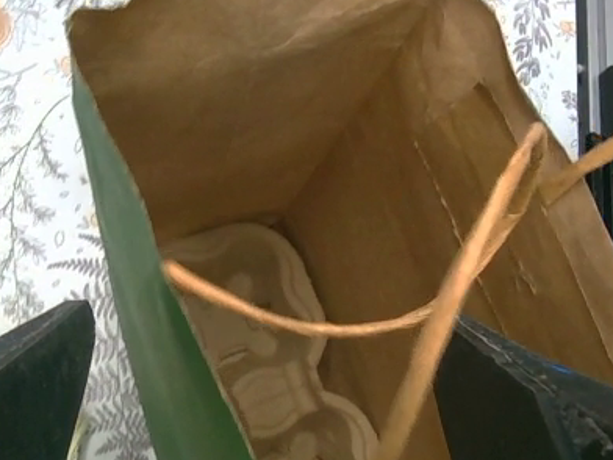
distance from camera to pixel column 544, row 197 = 17.3 cm
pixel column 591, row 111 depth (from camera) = 53.8 cm
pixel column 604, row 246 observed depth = 16.8 cm
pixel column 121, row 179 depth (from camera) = 14.1 cm
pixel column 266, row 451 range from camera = 35.7 cm
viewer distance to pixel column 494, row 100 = 18.2 cm
